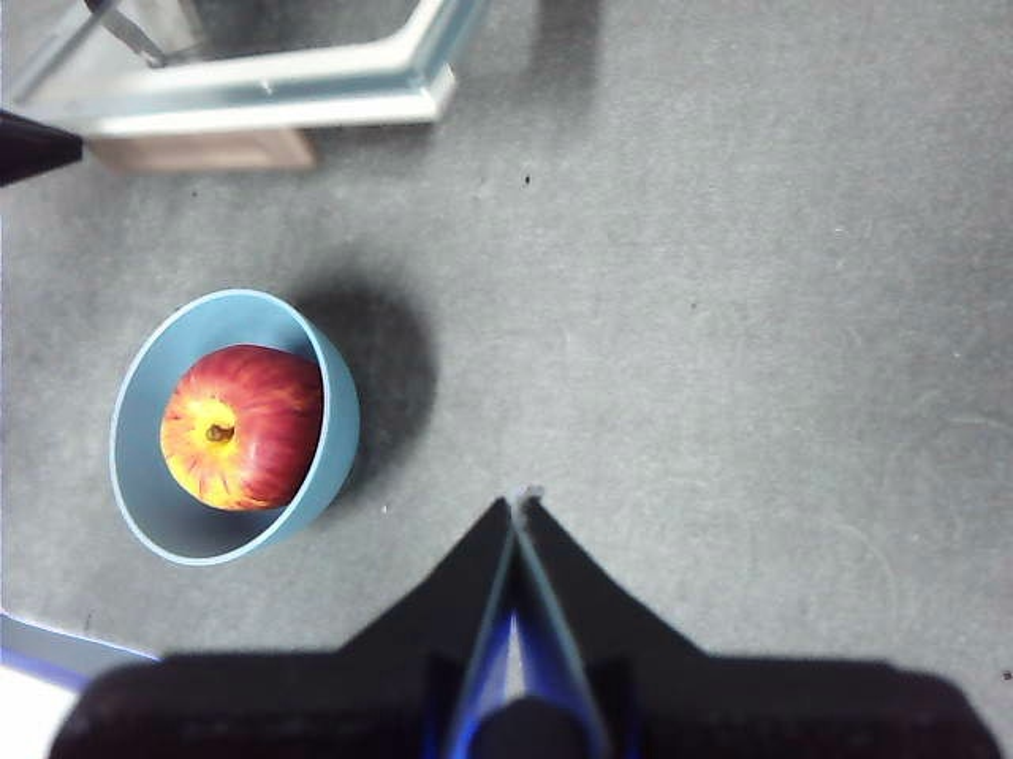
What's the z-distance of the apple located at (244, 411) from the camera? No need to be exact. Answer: 0.30 meters.
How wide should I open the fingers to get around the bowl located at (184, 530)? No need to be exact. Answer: It's about 0.12 meters across.
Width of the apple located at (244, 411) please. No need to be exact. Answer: Somewhere near 0.07 meters.
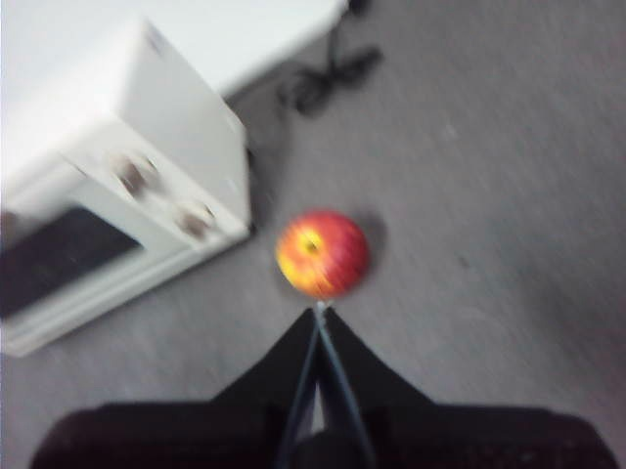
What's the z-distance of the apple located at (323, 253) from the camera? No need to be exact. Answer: 0.35 meters.
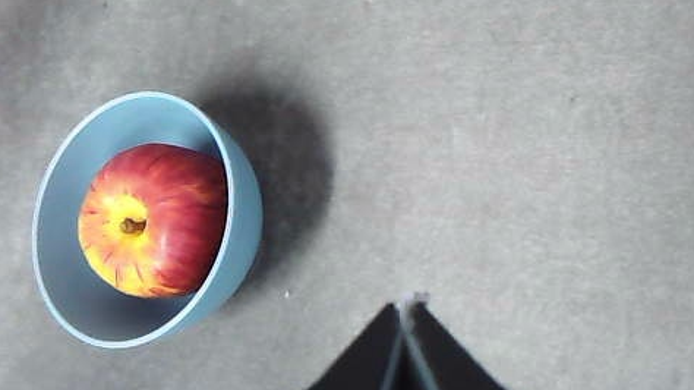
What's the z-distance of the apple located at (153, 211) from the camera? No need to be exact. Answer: 0.30 meters.
